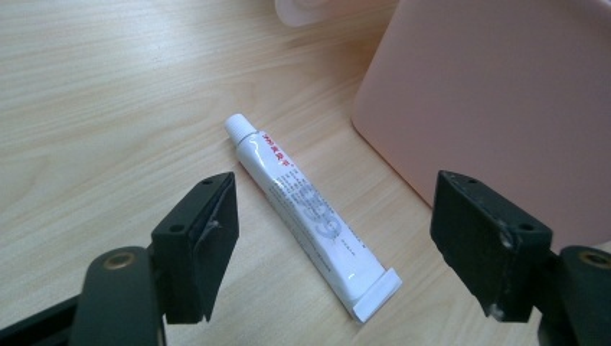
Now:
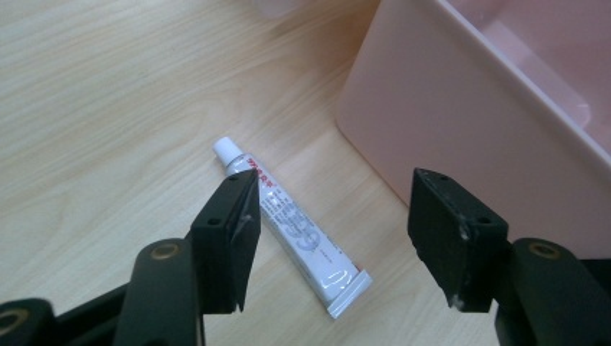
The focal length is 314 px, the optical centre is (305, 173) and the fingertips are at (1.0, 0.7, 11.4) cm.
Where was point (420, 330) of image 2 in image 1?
out of view
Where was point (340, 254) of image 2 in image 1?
[364, 248]
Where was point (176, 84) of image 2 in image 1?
[189, 72]
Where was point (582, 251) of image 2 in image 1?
out of view
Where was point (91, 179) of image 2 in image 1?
[80, 146]
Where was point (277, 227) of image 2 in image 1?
[293, 208]
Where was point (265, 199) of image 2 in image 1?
[281, 177]
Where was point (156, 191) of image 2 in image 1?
[154, 165]
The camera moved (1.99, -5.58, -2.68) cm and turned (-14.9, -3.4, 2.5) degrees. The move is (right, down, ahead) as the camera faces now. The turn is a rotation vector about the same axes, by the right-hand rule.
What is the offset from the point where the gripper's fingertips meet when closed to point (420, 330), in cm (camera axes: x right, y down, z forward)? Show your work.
Match in image 1: out of view, so can't triangulate
Estimated depth: about 19.6 cm
Right of the camera = (x - centre x) * depth / focal length = (420 - 305) * 19.6 / 314 = 7.2 cm
Down from the camera = (y - centre y) * depth / focal length = (330 - 173) * 19.6 / 314 = 9.8 cm
Offset = (right, down, depth) - fingertips = (7.2, 9.8, 19.6) - (1.0, 0.7, 11.4) = (6.2, 9.1, 8.2) cm
If I closed now, would that point be between the fingertips? no
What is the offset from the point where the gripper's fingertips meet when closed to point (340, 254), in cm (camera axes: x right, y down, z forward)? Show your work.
Match in image 1: (364, 248)
Lens distortion: small
With the camera's turn undone = (364, 248) rotated by (14.9, 3.4, -2.5) degrees = (383, 162)
Disparity in y = 162 - 254 = -92 px
Pixels from centre = 162 - 173 = -11 px
Depth = (focal length * move down - pixels from centre * move ahead) / disparity = (314 * (-5.58) - (-11) * (-2.68)) / (-92) = (-1752.12 - 29.48) / (-92) = -1781.6 / (-92) = 19.4 cm
Right of the camera = (x - centre x) * depth / focal length = (340 - 305) * 19.4 / 314 = 2.2 cm
Down from the camera = (y - centre y) * depth / focal length = (254 - 173) * 19.4 / 314 = 5.0 cm
Offset = (right, down, depth) - fingertips = (2.2, 5.0, 19.4) - (1.0, 0.7, 11.4) = (1.2, 4.3, 8.0) cm
If I closed now, would that point be between the fingertips? no
